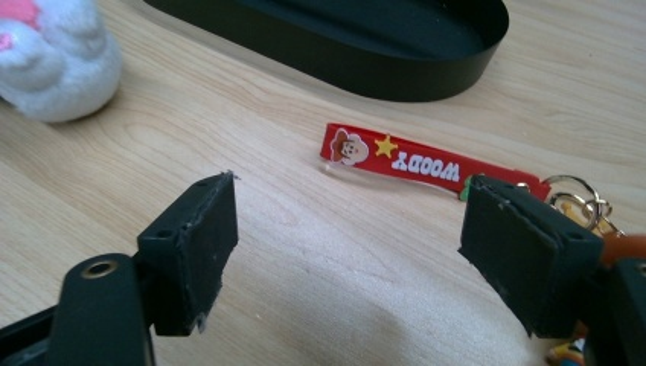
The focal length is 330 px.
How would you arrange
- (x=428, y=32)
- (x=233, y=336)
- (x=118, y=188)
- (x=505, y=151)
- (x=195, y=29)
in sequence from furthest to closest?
(x=428, y=32) → (x=195, y=29) → (x=505, y=151) → (x=118, y=188) → (x=233, y=336)

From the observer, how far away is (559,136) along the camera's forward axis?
0.648 feet

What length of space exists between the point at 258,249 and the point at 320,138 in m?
0.07

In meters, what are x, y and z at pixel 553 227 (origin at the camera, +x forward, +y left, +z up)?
(0.068, -0.048, -0.009)

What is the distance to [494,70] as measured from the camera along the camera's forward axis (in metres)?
0.23

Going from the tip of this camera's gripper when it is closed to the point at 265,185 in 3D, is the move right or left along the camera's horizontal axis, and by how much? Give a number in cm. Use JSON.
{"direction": "left", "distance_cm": 3.5}

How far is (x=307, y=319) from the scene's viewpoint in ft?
0.40

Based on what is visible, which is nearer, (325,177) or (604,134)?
(325,177)

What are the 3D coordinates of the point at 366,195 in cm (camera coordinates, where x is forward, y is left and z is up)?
(15.7, -2.1, -0.6)

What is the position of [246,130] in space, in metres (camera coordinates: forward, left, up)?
(0.174, 0.040, 0.027)

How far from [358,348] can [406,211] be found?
0.06m

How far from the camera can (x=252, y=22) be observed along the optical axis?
0.658ft

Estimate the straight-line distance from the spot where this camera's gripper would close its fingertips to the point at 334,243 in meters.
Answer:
0.03

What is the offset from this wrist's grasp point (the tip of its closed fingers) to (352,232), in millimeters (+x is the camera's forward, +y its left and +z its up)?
(32, -4, -15)

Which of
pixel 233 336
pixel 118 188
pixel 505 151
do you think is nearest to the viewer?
pixel 233 336

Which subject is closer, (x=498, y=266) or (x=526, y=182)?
(x=498, y=266)

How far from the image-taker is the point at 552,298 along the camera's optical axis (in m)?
0.07

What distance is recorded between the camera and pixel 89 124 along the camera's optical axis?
16.5cm

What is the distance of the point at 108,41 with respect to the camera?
0.16m

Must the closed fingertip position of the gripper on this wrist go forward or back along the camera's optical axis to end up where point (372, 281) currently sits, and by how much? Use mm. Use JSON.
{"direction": "forward", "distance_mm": 20}

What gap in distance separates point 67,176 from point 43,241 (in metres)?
0.03

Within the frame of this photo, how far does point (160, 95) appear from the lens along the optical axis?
18.3cm

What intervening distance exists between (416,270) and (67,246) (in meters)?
0.14

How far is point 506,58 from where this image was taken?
24.3cm

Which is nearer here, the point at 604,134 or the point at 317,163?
the point at 317,163

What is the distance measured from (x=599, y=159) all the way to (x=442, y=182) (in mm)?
107

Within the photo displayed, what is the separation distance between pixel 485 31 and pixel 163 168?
0.783 feet
